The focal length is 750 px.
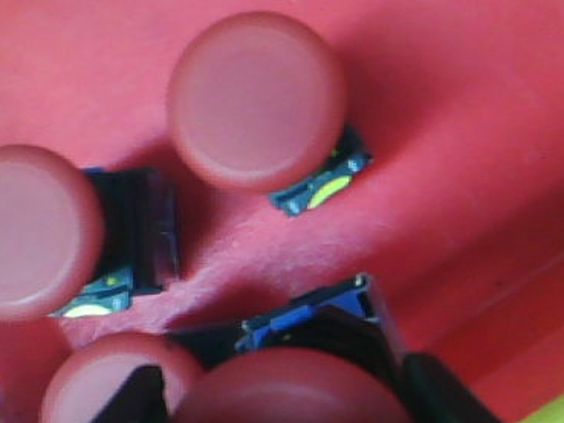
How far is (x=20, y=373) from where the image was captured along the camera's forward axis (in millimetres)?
219

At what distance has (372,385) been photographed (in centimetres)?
9.2

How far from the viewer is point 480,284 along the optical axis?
0.22 m

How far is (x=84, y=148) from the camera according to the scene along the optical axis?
0.792 ft

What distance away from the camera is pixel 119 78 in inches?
9.49

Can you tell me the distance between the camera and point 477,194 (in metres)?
0.22

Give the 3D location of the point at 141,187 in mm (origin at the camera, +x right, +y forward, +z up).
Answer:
(-39, 206, 7)

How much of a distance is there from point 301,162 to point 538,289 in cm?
9.4

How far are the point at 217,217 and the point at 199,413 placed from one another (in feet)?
0.47

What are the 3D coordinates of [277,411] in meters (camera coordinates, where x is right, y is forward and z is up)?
(-0.001, 0.090, -0.024)

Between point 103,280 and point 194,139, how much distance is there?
58 mm

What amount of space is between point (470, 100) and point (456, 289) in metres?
0.06

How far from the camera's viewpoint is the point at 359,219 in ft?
0.74

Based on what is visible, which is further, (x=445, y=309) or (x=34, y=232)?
(x=445, y=309)

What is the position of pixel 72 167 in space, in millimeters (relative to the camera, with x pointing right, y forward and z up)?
(-46, 165, 10)

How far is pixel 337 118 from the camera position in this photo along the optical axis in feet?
0.51

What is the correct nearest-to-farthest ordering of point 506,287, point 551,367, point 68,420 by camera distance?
point 68,420 → point 551,367 → point 506,287

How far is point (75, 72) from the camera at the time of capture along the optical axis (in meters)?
0.24

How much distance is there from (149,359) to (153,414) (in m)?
0.06

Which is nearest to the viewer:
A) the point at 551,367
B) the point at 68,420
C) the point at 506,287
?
the point at 68,420

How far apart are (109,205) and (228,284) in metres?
0.05

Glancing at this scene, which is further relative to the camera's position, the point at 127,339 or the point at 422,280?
the point at 422,280
